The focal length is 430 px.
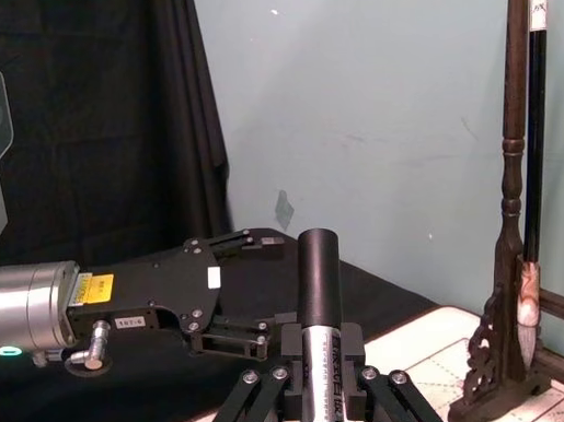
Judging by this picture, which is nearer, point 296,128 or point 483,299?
point 483,299

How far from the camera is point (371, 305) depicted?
19.73 inches

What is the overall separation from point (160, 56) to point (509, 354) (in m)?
0.803

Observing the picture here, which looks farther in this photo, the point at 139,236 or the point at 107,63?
the point at 139,236

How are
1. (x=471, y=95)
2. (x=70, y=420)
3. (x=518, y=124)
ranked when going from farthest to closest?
(x=471, y=95) → (x=70, y=420) → (x=518, y=124)

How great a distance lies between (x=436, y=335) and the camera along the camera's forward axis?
0.429 m

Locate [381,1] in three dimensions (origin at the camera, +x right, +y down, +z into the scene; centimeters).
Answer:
(11.1, -23.4, 46.9)

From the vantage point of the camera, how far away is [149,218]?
0.917 meters

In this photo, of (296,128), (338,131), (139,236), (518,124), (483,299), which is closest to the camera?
(518,124)

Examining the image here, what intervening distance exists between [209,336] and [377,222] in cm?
34.8

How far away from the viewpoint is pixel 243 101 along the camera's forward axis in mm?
806

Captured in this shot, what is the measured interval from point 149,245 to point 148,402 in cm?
57.7

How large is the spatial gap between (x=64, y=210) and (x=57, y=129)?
0.148 m

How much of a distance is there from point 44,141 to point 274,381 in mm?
782

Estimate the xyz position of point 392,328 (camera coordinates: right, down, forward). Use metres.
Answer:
(0.116, 0.123, 0.450)

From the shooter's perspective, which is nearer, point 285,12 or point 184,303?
point 184,303

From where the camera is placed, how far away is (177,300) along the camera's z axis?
11.27 inches

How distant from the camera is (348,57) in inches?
21.18

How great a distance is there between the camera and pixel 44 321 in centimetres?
27.0

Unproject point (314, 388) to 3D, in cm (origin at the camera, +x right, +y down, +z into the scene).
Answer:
(1.1, 6.0, 14.7)

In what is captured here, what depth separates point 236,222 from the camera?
3.221 ft

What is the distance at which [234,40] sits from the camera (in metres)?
0.778

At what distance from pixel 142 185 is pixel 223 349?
0.687 meters
